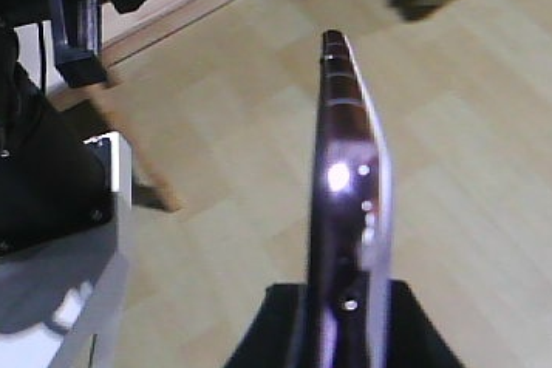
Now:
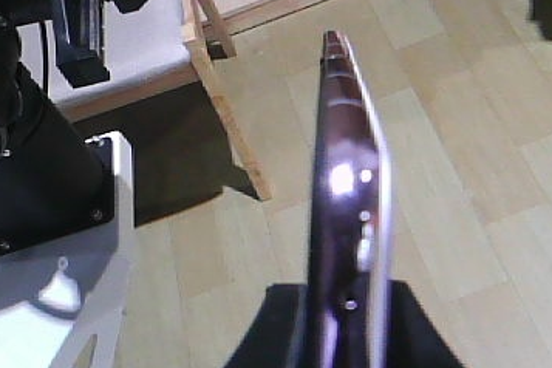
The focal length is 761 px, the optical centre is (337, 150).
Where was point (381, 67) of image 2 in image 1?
[261, 72]
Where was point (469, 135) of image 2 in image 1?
hidden
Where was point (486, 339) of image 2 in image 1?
hidden
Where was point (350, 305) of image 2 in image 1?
moved
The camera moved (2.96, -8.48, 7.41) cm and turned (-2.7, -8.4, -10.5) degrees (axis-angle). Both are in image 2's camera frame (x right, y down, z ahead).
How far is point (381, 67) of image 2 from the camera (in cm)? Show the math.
Match in image 1: (261, 72)
Lens distortion: small
Corrected for the turn = (261, 72) rotated by (2.7, 8.4, 10.5) degrees = (391, 34)
Parallax in y = 34 - 67 = -33 px
Pixels from centre = 34 - 150 = -116 px
Depth = (focal length * move down - pixels from centre * move ahead) / parallax = (761 * (-8.48) - (-116) * 7.41) / (-33) = (-6453.28 - (-859.56)) / (-33) = -5593.72 / (-33) = 169.5 cm
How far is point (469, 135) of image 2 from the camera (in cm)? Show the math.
Match in image 1: hidden, so can't triangulate
Estimated depth: about 150.0 cm
